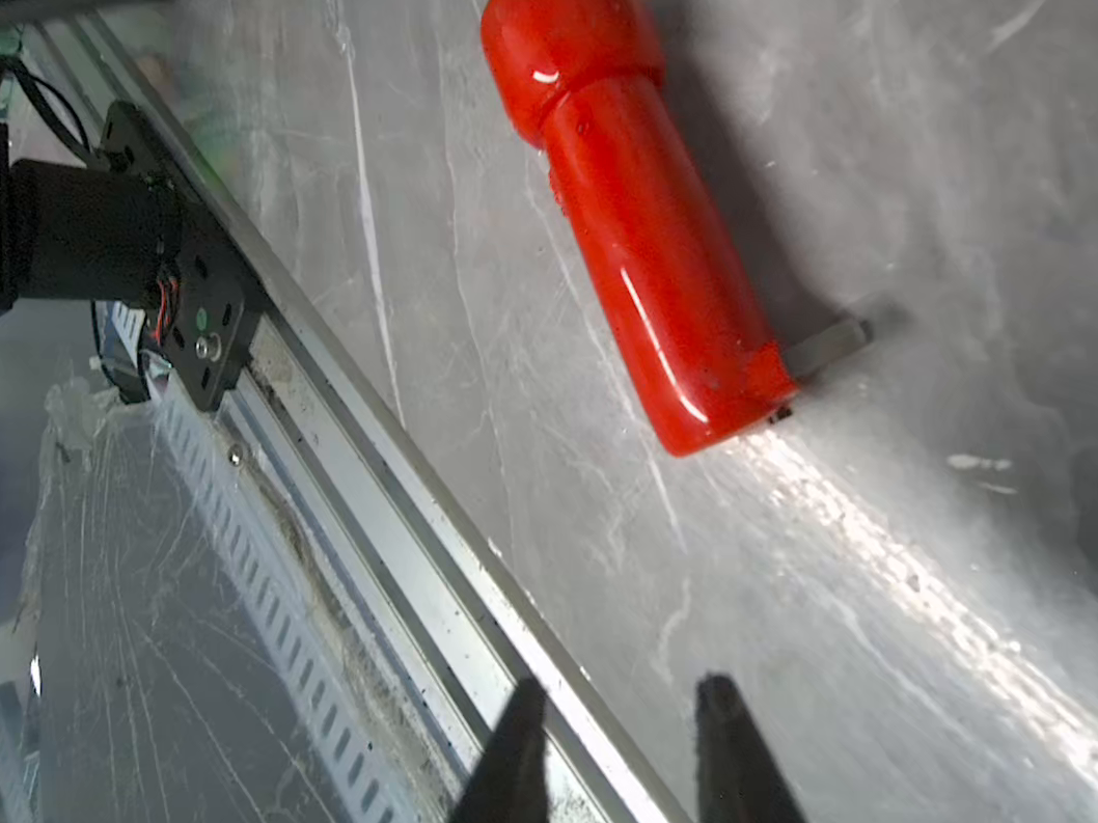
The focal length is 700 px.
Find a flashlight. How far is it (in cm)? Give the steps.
Location: (641, 208)
Endpoints: (570, 227), (698, 168)
Size in pixels = sqrt((698 - 570)^2 + (227 - 168)^2) = 141 px
Real size: about 3.3 cm
Distance = focal length * real size / size in pixels = 700 * 3.3 / 141 = 16.4 cm
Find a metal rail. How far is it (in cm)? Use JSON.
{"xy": [437, 574], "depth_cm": 25.5}
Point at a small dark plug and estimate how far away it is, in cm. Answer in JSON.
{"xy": [831, 343], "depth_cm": 17.1}
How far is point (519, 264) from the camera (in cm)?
23.3
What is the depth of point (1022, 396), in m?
0.148
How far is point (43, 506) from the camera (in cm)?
50.6
